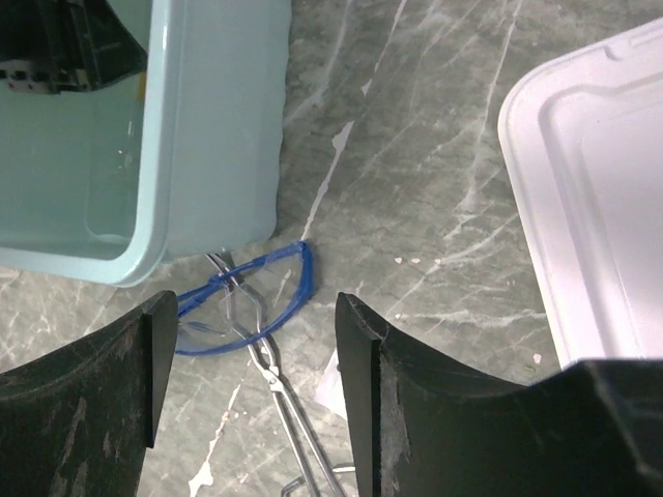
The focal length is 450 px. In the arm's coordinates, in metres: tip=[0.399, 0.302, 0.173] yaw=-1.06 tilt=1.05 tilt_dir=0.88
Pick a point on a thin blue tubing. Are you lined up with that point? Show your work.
Thin blue tubing: pixel (190, 300)
Spot straight below the gripper: (401, 291)
Error right in the picture ≈ -0.174 m
Error up in the picture ≈ -0.010 m
Picture right, in the arm's axes = (cos(yaw), sin(yaw)) = (cos(-1.06), sin(-1.06)) = (0.489, -0.872)
Picture up, in the arm's axes = (-sin(yaw), cos(yaw)) = (0.872, 0.489)
Move = error right · picture right + error up · picture up = -0.174 · (0.489, -0.872) + (-0.010) · (0.872, 0.489) = (-0.094, 0.147) m
Goal = tip + move = (0.399, 0.302) + (-0.094, 0.147) = (0.305, 0.449) m
Distance to move = √((-0.094)² + 0.147²) = 0.174 m
Lined up (within 0.02 m)? 0.174 ≥ 0.02, so no
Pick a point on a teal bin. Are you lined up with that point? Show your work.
Teal bin: pixel (114, 180)
Spot straight below the gripper: (401, 291)
Error right in the picture ≈ -0.252 m
Error up in the picture ≈ 0.097 m
Picture right, in the arm's axes = (cos(yaw), sin(yaw)) = (cos(-1.06), sin(-1.06)) = (0.489, -0.872)
Picture up, in the arm's axes = (-sin(yaw), cos(yaw)) = (0.872, 0.489)
Move = error right · picture right + error up · picture up = -0.252 · (0.489, -0.872) + 0.097 · (0.872, 0.489) = (-0.039, 0.267) m
Goal = tip + move = (0.399, 0.302) + (-0.039, 0.267) = (0.360, 0.569) m
Distance to move = √((-0.039)² + 0.267²) = 0.270 m
Lined up (within 0.02 m)? 0.270 ≥ 0.02, so no
